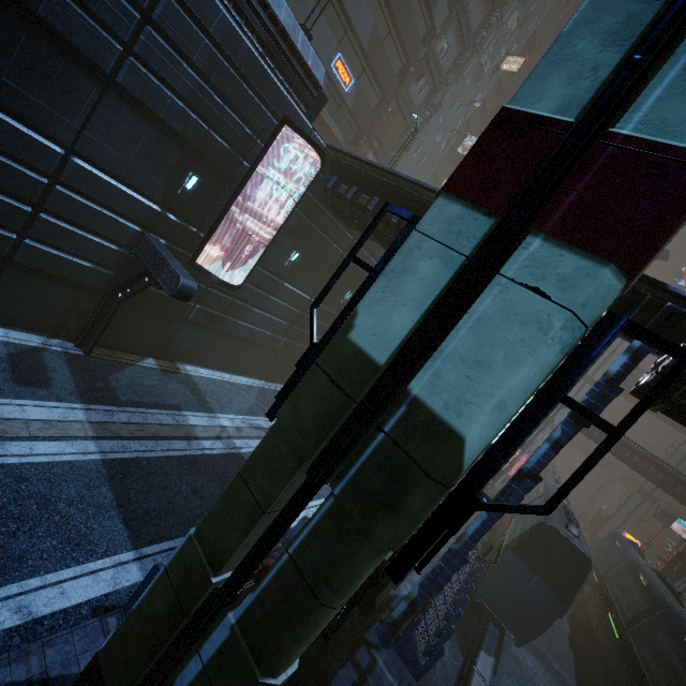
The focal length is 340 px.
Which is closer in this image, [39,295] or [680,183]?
[680,183]

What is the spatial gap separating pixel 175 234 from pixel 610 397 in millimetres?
14626

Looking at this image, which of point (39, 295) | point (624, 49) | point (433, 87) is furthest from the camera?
point (433, 87)

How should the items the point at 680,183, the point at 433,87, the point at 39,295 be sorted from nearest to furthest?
the point at 680,183, the point at 39,295, the point at 433,87

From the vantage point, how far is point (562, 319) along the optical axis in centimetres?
308

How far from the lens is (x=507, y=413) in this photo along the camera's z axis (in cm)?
327

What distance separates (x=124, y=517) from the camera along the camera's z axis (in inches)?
327

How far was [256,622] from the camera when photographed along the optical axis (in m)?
3.94

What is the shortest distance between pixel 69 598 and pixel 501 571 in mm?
15910

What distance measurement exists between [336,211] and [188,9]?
8359 mm

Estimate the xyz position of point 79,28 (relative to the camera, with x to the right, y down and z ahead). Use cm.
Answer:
(-649, -776, 846)

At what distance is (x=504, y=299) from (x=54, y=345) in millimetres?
14362

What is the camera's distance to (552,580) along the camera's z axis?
1425cm

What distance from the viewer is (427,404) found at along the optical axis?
3.50m

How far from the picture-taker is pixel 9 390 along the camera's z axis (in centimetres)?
923

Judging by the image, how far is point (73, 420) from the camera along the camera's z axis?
9.77 meters

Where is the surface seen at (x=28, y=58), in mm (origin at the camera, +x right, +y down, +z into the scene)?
(-7660, -6929, 8352)

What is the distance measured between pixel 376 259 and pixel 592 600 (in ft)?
92.1

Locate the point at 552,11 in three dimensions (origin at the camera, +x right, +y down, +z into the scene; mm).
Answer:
(24170, -38264, 39562)

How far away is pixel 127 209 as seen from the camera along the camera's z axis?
37.1ft

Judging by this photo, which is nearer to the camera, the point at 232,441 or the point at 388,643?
the point at 388,643

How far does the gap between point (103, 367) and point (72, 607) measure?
838cm

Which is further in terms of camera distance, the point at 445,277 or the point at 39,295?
the point at 39,295
